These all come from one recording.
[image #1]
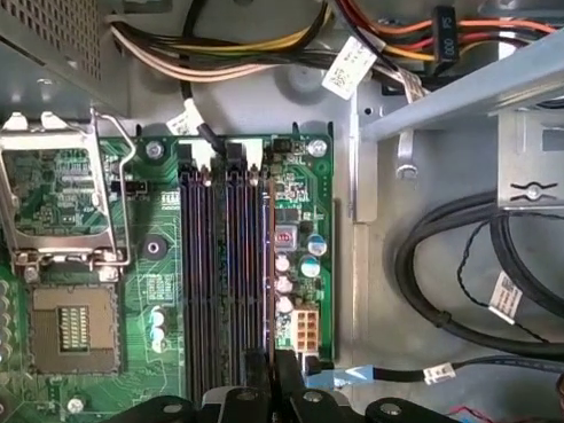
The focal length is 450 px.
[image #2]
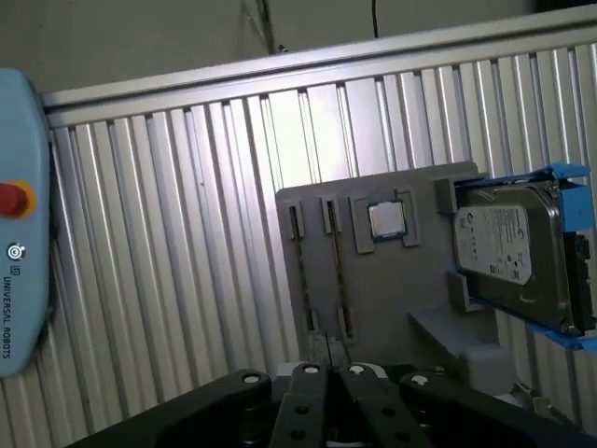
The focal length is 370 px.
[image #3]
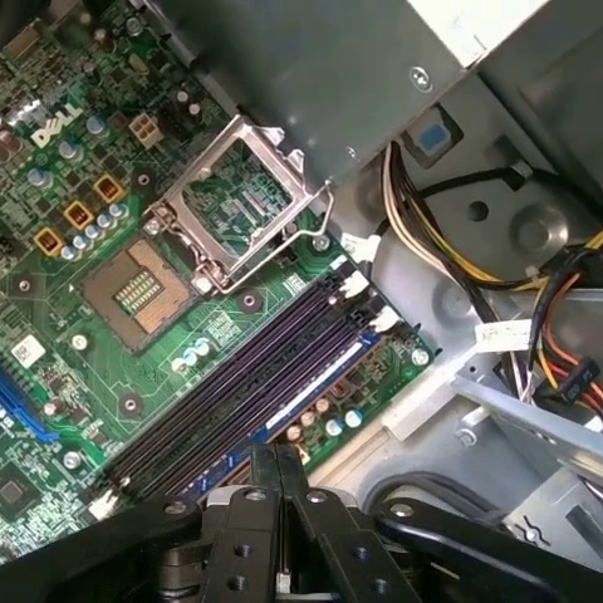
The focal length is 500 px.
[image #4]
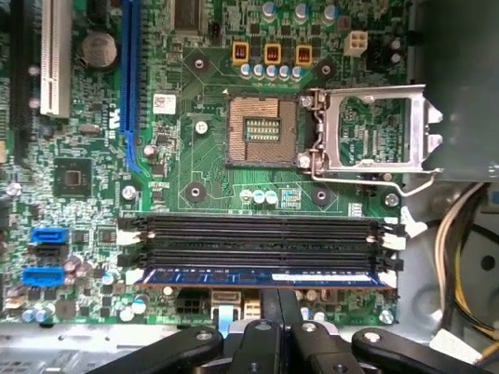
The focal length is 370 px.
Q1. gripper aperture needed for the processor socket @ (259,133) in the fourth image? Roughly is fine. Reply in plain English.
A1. It's about 4 cm across.

